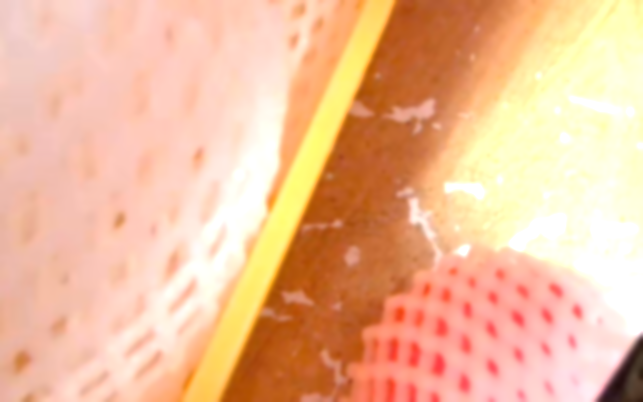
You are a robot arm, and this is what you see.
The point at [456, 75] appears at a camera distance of 205 millimeters.
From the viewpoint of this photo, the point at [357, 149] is 196 millimeters away.
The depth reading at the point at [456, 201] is 186 millimeters.
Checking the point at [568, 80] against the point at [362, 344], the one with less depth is the point at [362, 344].
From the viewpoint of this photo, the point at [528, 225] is 181 millimeters away.
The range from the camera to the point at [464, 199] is 187 millimeters.
